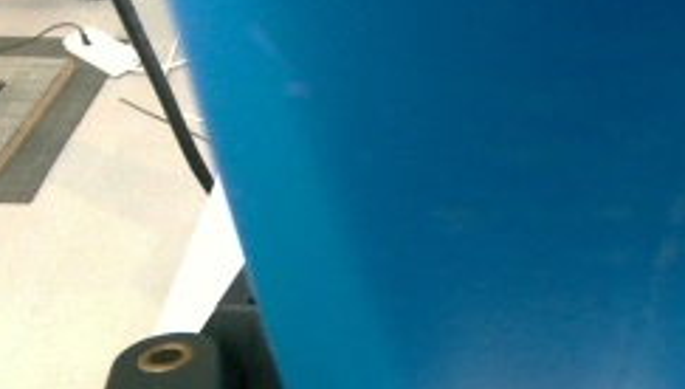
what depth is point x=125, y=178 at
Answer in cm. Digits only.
141.1
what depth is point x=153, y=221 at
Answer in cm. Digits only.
131.2
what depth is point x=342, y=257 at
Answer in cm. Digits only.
4.7
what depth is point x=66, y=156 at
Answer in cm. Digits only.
148.5
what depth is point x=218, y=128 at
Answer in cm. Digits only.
4.6
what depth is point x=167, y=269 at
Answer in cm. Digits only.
122.0
